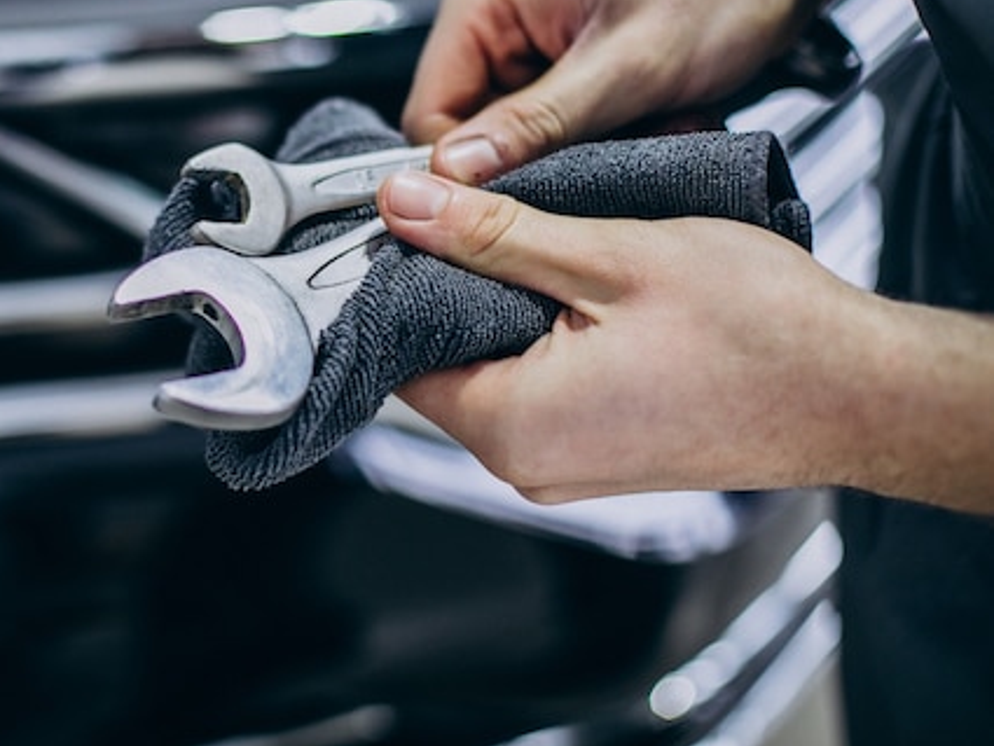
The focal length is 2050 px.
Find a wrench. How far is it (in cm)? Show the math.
Pixel: (249, 321)
Edge pixels: (155, 396), (387, 239)
Size in pixels = sqrt((387 - 155)**2 + (396 - 239)**2) = 280 px
Physical size ~ 10.1 cm
Depth = focal length * physical size / size in pixels = 2050 * 10.1 / 280 = 73.9 cm
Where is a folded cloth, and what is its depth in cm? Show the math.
Pixel: (445, 295)
Edge pixels: (192, 370), (777, 141)
Size in pixels = sqrt((777 - 192)**2 + (370 - 141)**2) = 628 px
Physical size ~ 23.8 cm
Depth = focal length * physical size / size in pixels = 2050 * 23.8 / 628 = 77.7 cm
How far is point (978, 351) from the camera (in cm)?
75.9
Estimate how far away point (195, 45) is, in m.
0.964
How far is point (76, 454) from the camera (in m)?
0.962
